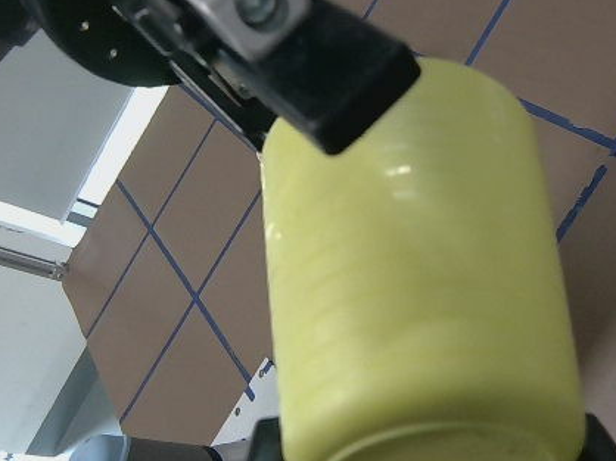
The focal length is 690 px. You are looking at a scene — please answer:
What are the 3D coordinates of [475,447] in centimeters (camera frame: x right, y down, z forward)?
(3.2, 4.1, 12.9)

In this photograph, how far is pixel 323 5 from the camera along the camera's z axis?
0.108 m

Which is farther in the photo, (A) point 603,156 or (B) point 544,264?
(A) point 603,156

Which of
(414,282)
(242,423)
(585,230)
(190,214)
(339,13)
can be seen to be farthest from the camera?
(190,214)

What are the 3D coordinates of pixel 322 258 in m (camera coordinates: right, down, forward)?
(0.003, 0.006, 0.145)

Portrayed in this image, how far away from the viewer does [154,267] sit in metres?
1.215

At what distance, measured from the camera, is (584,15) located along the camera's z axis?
0.697 meters

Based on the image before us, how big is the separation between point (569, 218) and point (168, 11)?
591 mm

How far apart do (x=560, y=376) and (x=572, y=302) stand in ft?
1.718

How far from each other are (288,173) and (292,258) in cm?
2.3

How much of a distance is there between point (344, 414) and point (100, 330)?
1.224 m

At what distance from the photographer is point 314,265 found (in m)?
0.147

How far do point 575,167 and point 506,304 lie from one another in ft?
1.877

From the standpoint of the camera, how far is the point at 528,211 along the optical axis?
0.153 metres

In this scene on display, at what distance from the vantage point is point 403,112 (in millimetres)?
157

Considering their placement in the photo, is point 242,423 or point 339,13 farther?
point 242,423

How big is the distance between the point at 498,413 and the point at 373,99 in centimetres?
6.0

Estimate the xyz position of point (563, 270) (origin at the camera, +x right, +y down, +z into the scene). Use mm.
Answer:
(241, 38, 629)

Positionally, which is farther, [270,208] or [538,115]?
[538,115]

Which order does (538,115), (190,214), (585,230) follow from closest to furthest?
1. (585,230)
2. (538,115)
3. (190,214)

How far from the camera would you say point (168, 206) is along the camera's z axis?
1.242 metres

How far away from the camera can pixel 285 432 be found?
0.140 m

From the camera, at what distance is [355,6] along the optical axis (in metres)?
1.010
